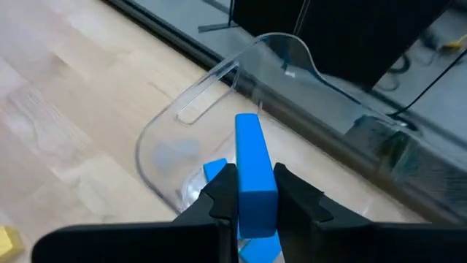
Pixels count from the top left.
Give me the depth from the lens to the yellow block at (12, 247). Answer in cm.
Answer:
Somewhere near 19.1 centimetres.
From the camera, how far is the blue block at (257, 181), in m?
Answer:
I'd say 0.089 metres.
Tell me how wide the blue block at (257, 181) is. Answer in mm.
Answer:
Somewhere near 14 millimetres.
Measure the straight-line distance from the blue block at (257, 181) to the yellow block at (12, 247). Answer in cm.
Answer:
Estimated: 22.7 centimetres.
